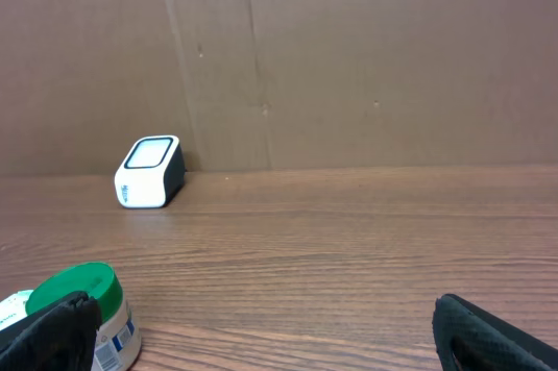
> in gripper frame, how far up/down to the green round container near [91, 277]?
11.2 cm down
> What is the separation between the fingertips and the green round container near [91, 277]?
~23.8 cm
